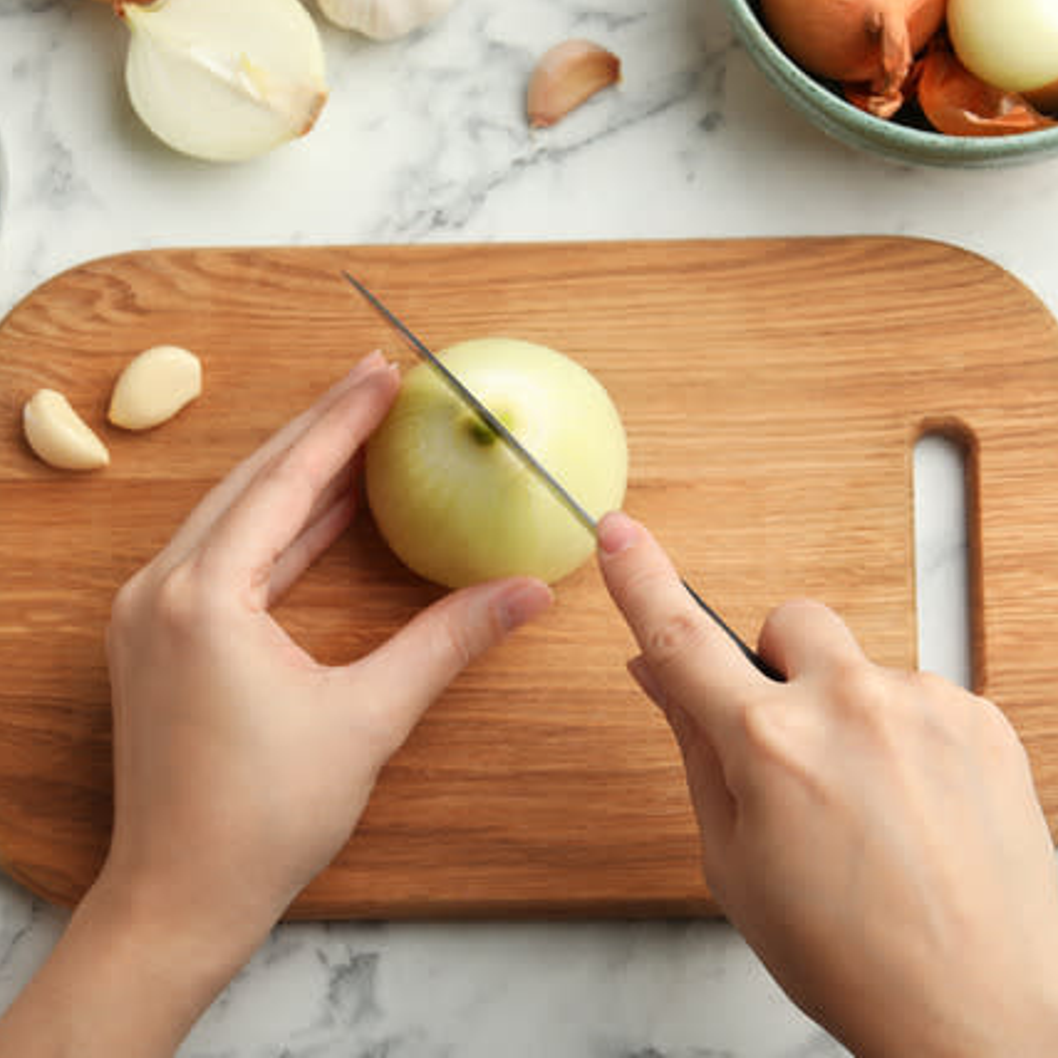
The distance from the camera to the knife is 65.0 cm.
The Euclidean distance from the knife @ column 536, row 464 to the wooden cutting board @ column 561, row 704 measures 9.1 cm.
